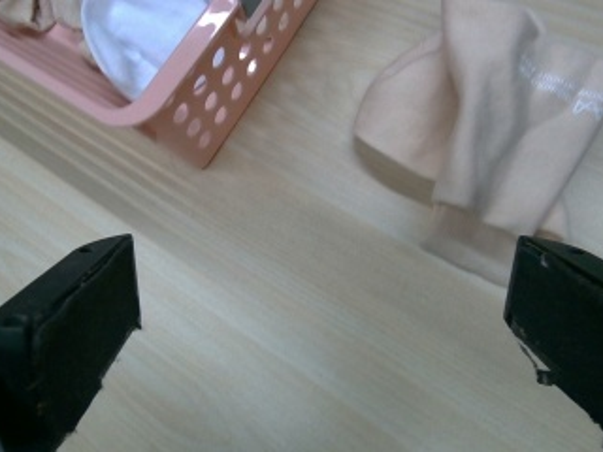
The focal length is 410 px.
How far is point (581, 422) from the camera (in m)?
0.17
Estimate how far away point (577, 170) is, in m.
0.19
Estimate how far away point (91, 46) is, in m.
0.22
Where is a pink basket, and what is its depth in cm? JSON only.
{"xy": [189, 108], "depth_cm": 18.1}
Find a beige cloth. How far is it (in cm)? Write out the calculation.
Pixel: (485, 108)
Edge pixels: (376, 79), (570, 176)
Size in pixels = sqrt((570 - 376)**2 + (176 - 79)**2) = 217 px
Physical size ~ 10.2 cm
Depth = focal length * physical size / size in pixels = 410 * 10.2 / 217 = 19.3 cm
